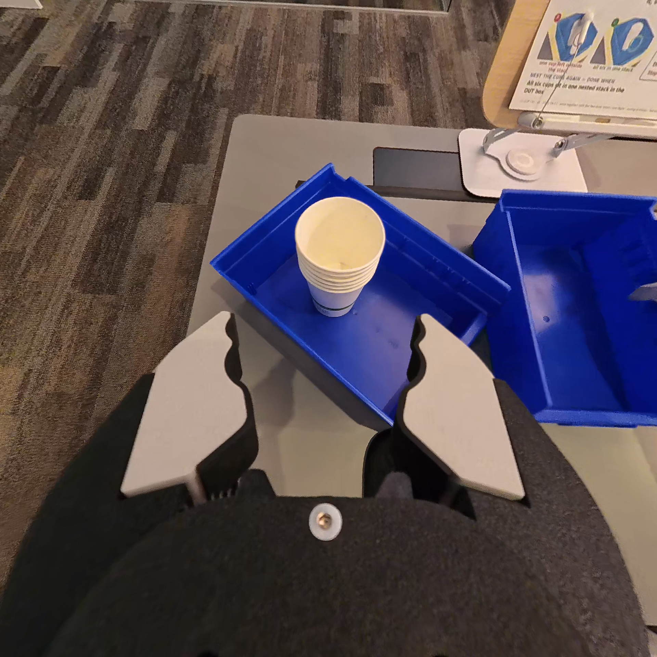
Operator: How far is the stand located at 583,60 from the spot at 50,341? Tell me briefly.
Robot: roughly 65.0 inches
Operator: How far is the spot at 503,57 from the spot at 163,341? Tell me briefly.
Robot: roughly 48.7 inches
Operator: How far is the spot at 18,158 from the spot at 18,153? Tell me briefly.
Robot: roughly 1.7 inches
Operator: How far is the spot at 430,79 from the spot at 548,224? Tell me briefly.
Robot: roughly 76.5 inches
